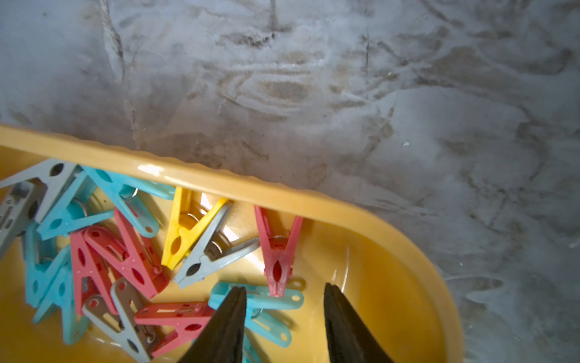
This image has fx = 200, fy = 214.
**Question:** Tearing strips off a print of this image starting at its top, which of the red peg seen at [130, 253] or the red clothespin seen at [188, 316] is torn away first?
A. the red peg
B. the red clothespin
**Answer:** A. the red peg

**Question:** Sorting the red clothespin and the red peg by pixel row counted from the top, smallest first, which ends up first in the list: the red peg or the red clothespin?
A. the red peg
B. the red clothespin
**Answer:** A. the red peg

